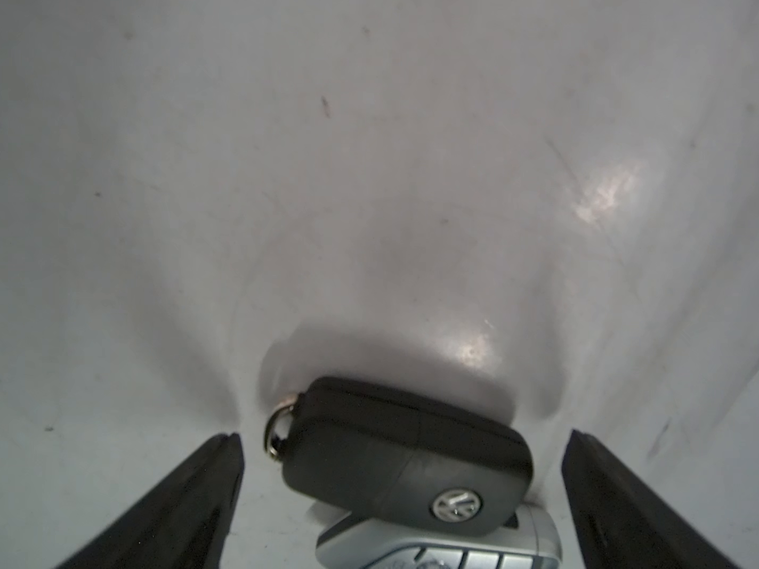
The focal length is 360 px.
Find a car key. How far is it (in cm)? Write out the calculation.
Pixel: (380, 450)
Edge pixels: (269, 421), (524, 494)
Span in the image = √((524 - 269)² + (494 - 421)²) = 265 px
Actual span ≈ 6.9 cm
Depth = focal length × actual span / span in the image = 360 × 6.9 / 265 = 9.4 cm
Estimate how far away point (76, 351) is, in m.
0.09
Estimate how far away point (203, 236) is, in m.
0.08
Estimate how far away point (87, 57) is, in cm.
6.5
